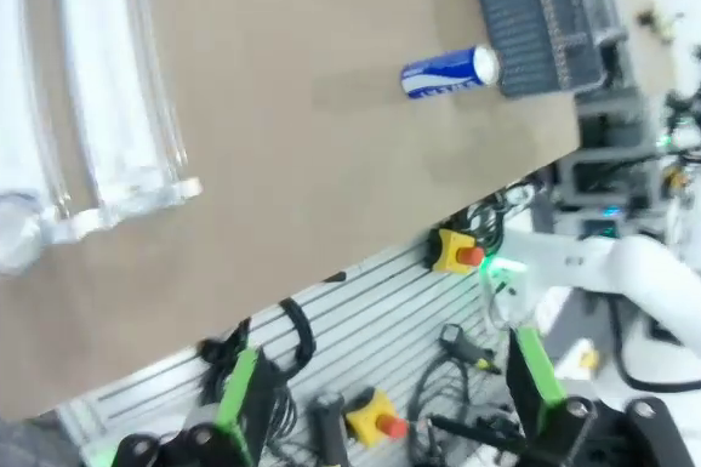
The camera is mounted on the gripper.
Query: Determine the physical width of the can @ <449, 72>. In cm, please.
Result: around 5.2 cm
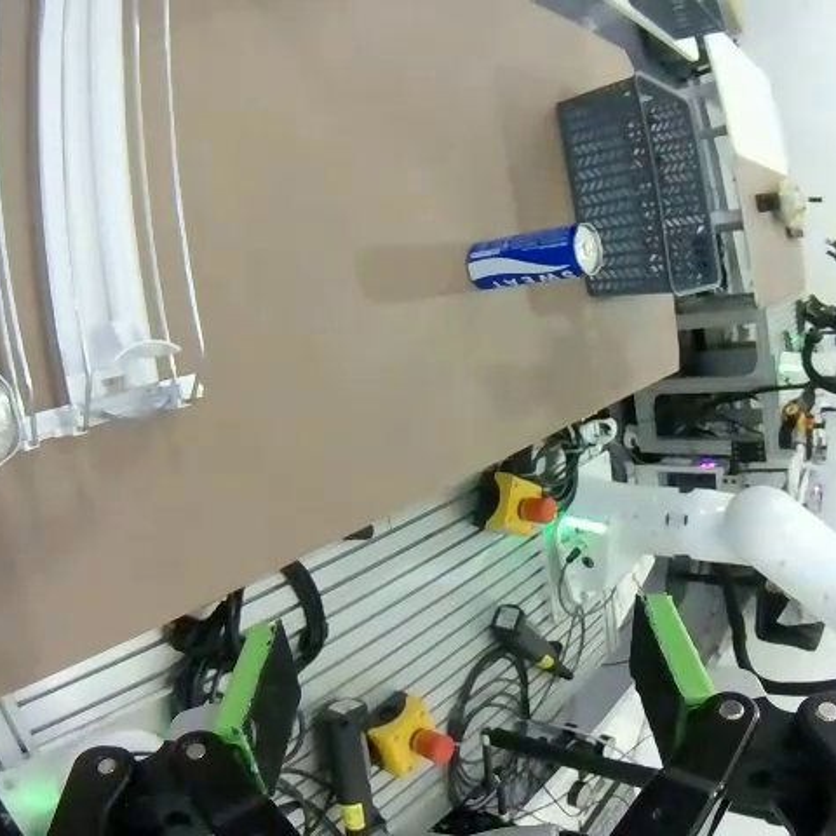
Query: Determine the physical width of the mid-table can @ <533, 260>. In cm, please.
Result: around 5.0 cm
